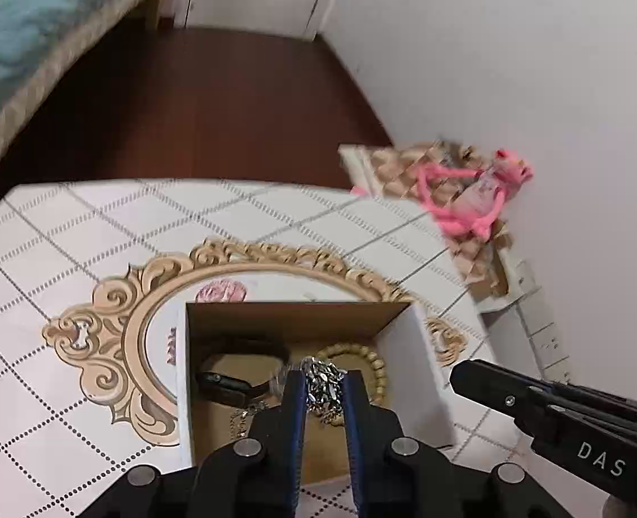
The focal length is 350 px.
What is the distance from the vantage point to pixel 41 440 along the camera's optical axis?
17.3 cm

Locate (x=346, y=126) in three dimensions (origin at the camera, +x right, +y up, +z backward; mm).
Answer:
(123, 588, -1456)

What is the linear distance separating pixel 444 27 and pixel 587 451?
4.276 feet

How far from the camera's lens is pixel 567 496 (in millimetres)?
519

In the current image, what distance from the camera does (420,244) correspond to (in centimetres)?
42.7

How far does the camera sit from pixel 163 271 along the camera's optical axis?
0.30 metres

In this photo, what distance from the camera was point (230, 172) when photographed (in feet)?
3.47

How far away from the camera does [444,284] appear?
39.9 cm

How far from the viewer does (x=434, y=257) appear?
1.386ft

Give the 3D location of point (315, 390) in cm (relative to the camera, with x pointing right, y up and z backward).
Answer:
(-0.1, -5.4, -13.7)

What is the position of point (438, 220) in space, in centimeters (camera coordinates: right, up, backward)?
(30.3, 10.1, -83.8)

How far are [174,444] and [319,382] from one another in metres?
0.16

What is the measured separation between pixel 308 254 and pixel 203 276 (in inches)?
4.36

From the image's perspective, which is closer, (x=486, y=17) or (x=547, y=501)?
(x=547, y=501)

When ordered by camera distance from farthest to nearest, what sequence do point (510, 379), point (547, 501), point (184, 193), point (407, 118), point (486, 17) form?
point (407, 118), point (486, 17), point (184, 193), point (510, 379), point (547, 501)

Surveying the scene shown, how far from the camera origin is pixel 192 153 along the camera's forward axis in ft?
3.47

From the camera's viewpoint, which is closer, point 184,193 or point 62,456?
point 62,456

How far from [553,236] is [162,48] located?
193.2 centimetres

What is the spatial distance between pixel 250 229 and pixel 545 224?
700mm

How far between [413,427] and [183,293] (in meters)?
0.23

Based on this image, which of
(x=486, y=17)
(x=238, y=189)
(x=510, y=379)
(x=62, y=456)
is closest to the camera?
(x=510, y=379)

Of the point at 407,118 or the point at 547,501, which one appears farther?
the point at 407,118

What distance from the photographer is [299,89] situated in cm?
154.8
